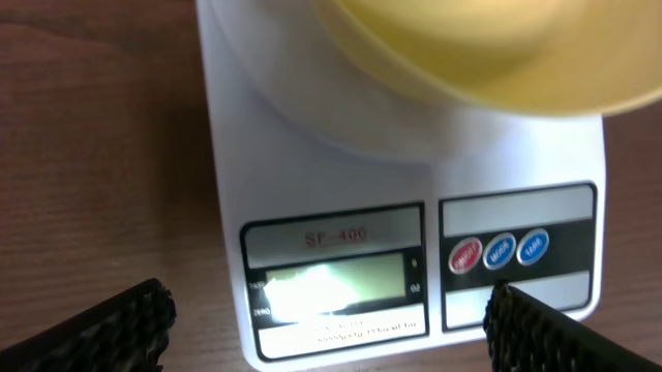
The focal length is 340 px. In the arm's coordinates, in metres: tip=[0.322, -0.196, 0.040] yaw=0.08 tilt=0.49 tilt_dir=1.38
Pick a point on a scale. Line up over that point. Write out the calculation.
Scale: at (378, 227)
Where the gripper would land: (319, 278)
Offset right in the image ≈ 0.022 m
Offset up in the image ≈ 0.019 m
Image right, in the arm's axes = (cos(yaw), sin(yaw)) = (cos(0.08), sin(0.08)) = (0.997, 0.080)
Image up, in the arm's axes = (-sin(yaw), cos(yaw)) = (-0.080, 0.997)
Move = offset right × image right + offset up × image up = 0.022 × (0.997, 0.080) + 0.019 × (-0.080, 0.997) = (0.020, 0.021) m
New position = tip + move = (0.322, -0.196) + (0.020, 0.021) = (0.342, -0.175) m
Length of the move = √(0.020² + 0.021²) = 0.029 m
Lined up to begin with (within 0.02 m)? 0.029 ≥ 0.02, so no
